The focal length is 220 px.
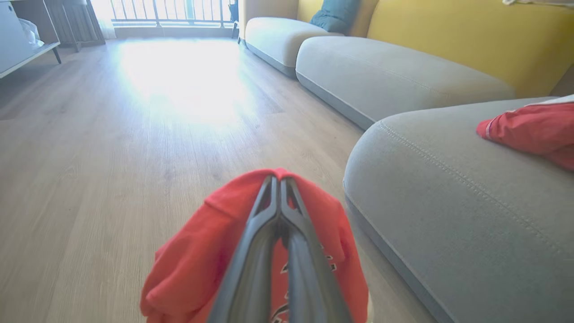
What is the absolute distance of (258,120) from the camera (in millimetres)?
1171

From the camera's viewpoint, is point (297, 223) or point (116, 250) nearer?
point (297, 223)

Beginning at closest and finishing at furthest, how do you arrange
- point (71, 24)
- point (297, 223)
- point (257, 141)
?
1. point (297, 223)
2. point (257, 141)
3. point (71, 24)

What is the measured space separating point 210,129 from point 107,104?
0.666 metres

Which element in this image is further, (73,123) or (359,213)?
(73,123)

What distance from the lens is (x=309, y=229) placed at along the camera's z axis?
72 millimetres

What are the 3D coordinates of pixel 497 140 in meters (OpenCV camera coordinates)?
(0.394, -0.029, 0.393)

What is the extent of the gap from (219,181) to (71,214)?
439 millimetres

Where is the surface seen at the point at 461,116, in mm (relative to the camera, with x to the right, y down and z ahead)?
(404, -89, 495)

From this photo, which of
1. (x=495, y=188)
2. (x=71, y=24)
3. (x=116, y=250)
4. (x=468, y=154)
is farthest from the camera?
(x=71, y=24)

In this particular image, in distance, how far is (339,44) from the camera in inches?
50.15

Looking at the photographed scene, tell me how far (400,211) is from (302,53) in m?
1.318

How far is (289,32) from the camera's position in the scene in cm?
161.9

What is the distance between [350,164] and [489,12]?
111.5 cm

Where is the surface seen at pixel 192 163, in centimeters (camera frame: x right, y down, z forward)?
(-35.9, 3.3, 85.0)

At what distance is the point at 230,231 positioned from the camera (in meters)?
0.092

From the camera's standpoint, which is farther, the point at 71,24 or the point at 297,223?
the point at 71,24

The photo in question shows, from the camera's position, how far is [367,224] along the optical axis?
0.567 meters

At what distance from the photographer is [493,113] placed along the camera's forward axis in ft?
1.728

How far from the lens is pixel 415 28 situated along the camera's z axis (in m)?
1.304

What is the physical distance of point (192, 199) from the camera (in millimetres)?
710

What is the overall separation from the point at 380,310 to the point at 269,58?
1.918m

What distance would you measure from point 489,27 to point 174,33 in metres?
3.172
